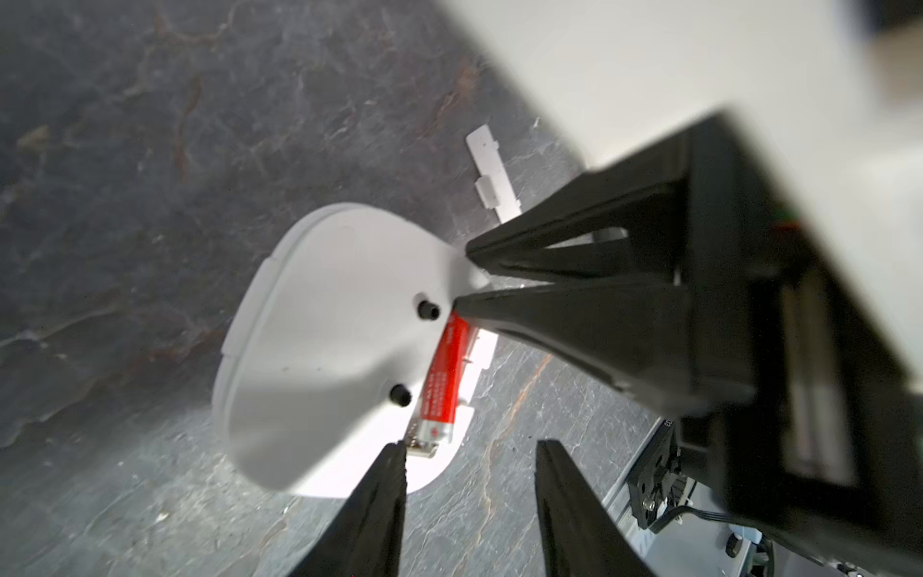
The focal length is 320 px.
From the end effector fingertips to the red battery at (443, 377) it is 31 mm.
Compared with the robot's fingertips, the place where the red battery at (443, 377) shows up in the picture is higher.
